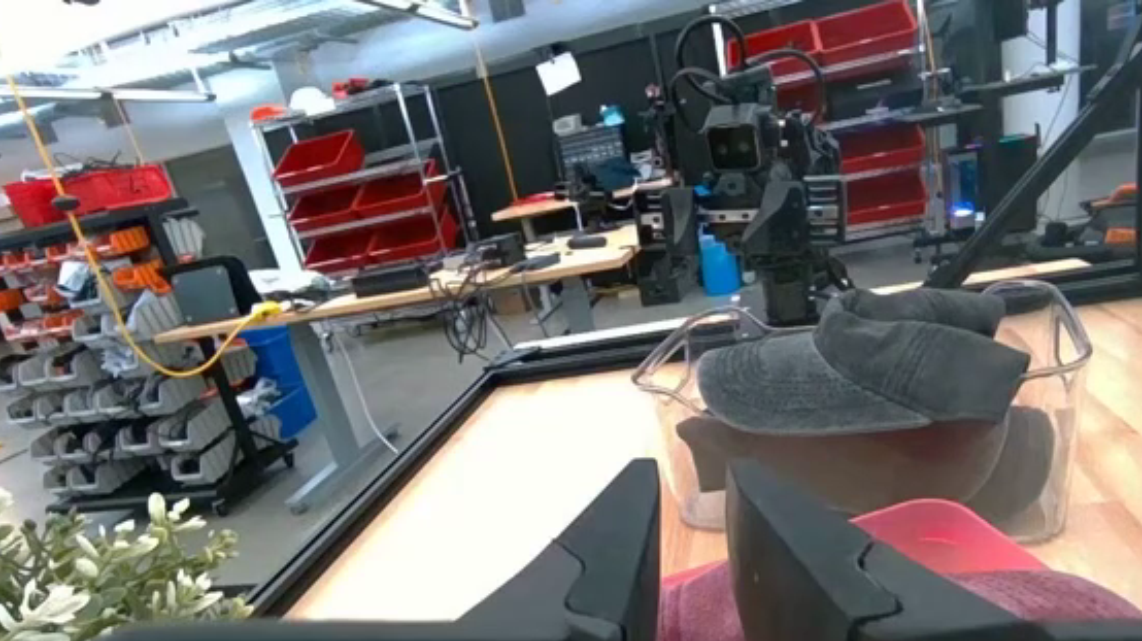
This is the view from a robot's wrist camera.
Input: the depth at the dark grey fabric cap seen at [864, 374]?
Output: Roughly 37 cm.
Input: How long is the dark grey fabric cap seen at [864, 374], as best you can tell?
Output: Roughly 18 cm.
